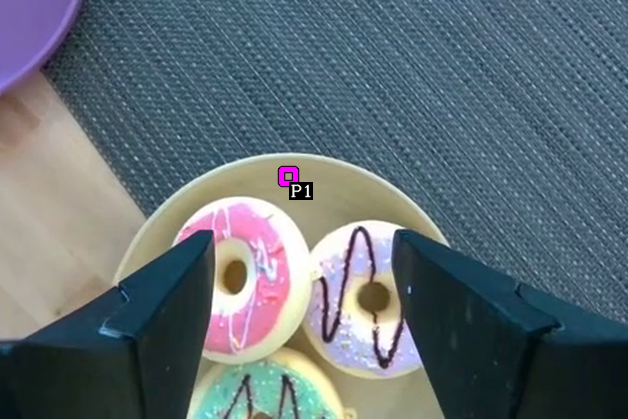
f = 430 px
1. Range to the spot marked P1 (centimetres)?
24.5 cm
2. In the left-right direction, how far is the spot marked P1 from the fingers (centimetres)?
0.2 cm to the left
